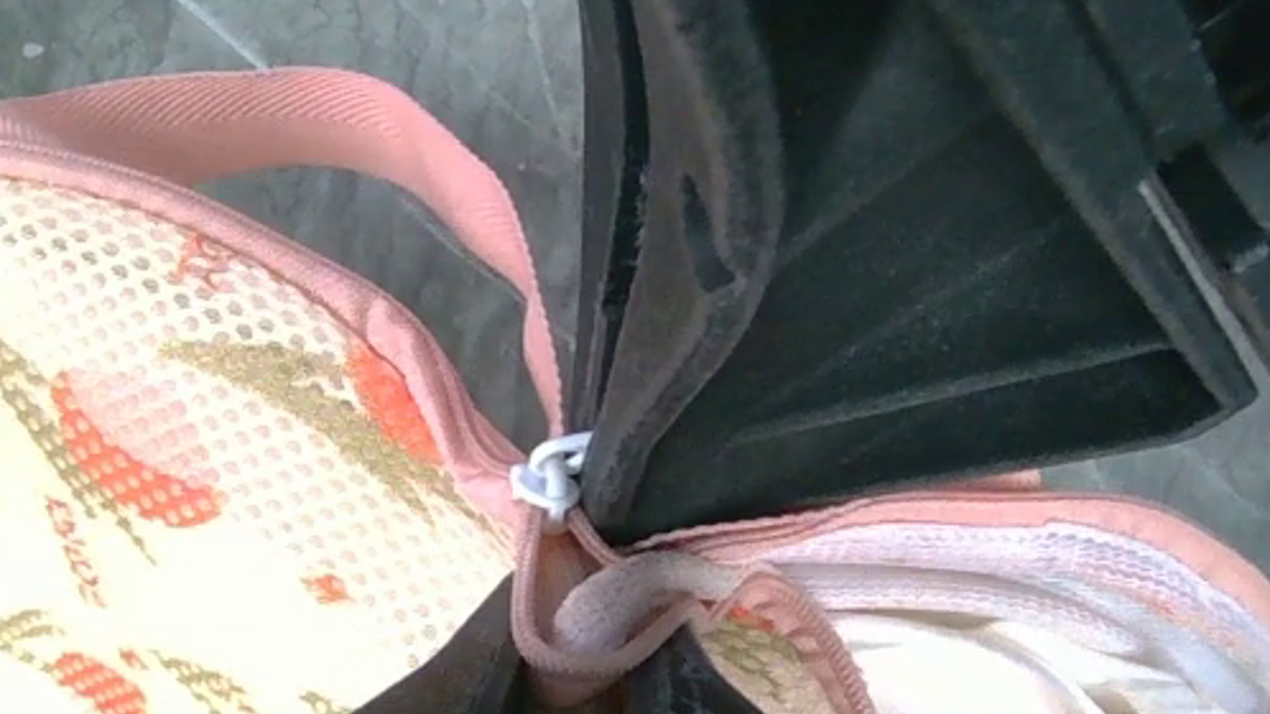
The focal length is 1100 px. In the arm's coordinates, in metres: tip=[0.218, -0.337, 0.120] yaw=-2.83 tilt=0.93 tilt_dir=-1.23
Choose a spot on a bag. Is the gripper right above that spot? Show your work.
Bag: at (87, 444)
Going straight down, the gripper lands at: (592, 599)
Error right in the picture ≈ -0.077 m
Error up in the picture ≈ 0.021 m
Picture right, in the arm's axes = (cos(yaw), sin(yaw)) = (cos(-2.83), sin(-2.83)) = (-0.952, -0.307)
Picture up, in the arm's axes = (-sin(yaw), cos(yaw)) = (0.307, -0.952)
Move = error right · picture right + error up · picture up = -0.077 · (-0.952, -0.307) + 0.021 · (0.307, -0.952) = (0.080, 0.004) m
New position = tip + move = (0.218, -0.337) + (0.080, 0.004) = (0.298, -0.333) m
Distance to move = √(0.080² + 0.004²) = 0.080 m
Lined up (within 0.02 m)? 0.080 ≥ 0.02, so no
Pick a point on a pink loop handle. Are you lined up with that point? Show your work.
Pink loop handle: at (184, 126)
Going straight down, the gripper lands at: (592, 599)
Error right in the picture ≈ -0.076 m
Error up in the picture ≈ 0.079 m
Picture right, in the arm's axes = (cos(yaw), sin(yaw)) = (cos(-2.83), sin(-2.83)) = (-0.952, -0.307)
Picture up, in the arm's axes = (-sin(yaw), cos(yaw)) = (0.307, -0.952)
Move = error right · picture right + error up · picture up = -0.076 · (-0.952, -0.307) + 0.079 · (0.307, -0.952) = (0.097, -0.052) m
New position = tip + move = (0.218, -0.337) + (0.097, -0.052) = (0.315, -0.389) m
Distance to move = √(0.097² + (-0.052)²) = 0.110 m
Lined up (within 0.02 m)? 0.110 ≥ 0.02, so no
